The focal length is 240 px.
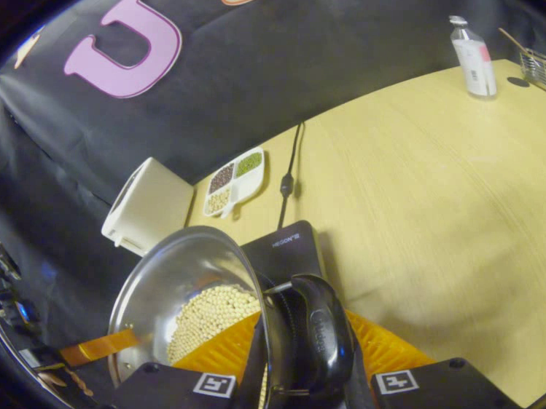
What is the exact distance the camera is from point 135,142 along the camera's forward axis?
51.4 cm

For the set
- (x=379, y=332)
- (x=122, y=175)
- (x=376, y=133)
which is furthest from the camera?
(x=122, y=175)

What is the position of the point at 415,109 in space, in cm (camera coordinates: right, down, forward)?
(24.7, -20.1, 33.1)

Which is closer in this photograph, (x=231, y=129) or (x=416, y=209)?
(x=416, y=209)

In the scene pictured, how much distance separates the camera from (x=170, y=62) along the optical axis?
14.21 inches

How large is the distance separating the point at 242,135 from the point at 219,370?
0.536 meters

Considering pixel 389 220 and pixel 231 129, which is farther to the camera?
pixel 231 129

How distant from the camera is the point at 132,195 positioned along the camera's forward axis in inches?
16.55

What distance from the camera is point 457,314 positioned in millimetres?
140

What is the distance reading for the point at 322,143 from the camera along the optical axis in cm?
41.6

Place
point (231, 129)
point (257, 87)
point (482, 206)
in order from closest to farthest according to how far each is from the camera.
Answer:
point (482, 206)
point (257, 87)
point (231, 129)

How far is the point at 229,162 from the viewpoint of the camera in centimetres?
54.5

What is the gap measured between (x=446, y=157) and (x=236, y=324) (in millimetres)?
321

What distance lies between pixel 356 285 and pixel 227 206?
287 mm

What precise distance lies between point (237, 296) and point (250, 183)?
26.1cm

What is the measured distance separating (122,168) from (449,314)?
0.778 m

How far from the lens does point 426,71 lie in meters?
0.368

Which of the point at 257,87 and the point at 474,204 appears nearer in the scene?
the point at 474,204

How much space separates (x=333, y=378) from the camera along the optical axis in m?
0.075

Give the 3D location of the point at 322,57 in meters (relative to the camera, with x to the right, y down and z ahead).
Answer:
(0.088, -0.340, 0.375)

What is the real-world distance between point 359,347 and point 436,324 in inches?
5.18

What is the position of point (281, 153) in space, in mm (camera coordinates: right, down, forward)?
(15, -119, 472)

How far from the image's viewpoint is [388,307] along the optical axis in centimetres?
18.8
